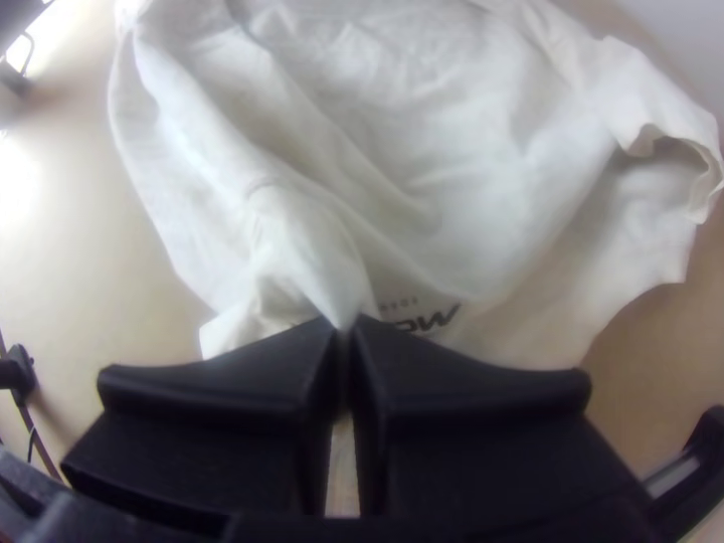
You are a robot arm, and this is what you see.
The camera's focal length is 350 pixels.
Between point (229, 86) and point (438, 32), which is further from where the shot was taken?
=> point (438, 32)
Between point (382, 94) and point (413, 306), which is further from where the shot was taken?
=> point (382, 94)
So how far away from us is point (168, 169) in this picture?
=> around 17.1 cm
